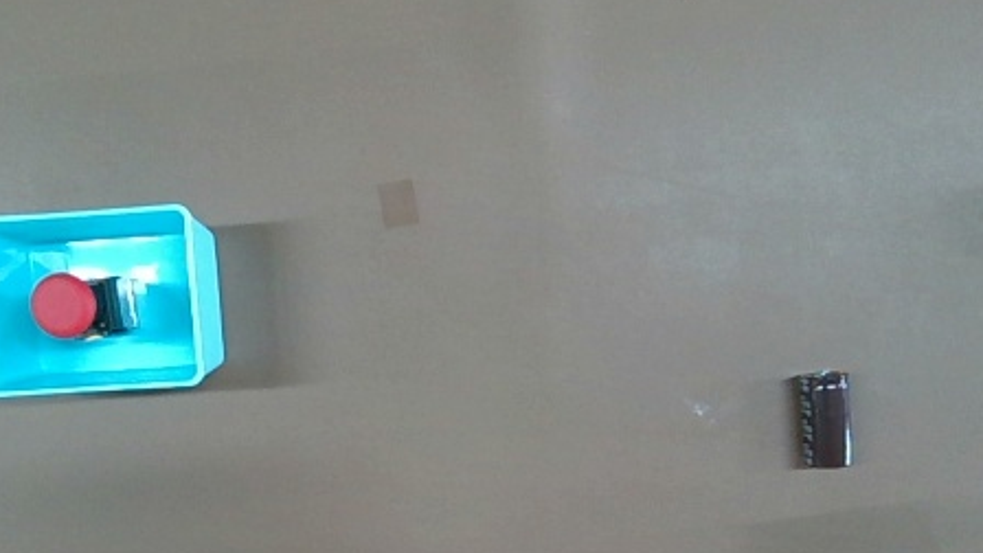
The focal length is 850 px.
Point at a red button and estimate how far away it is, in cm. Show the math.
Location: (60, 303)
Edge pixels: (31, 305), (95, 305)
Apparent size = 95 − 31 = 64 px
Physical size ≈ 3.7 cm
Distance from the camera = focal length × physical size / apparent size = 850 × 3.7 / 64 = 49.1 cm
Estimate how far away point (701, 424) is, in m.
0.578
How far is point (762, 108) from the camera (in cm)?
55.5
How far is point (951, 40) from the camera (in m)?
0.547
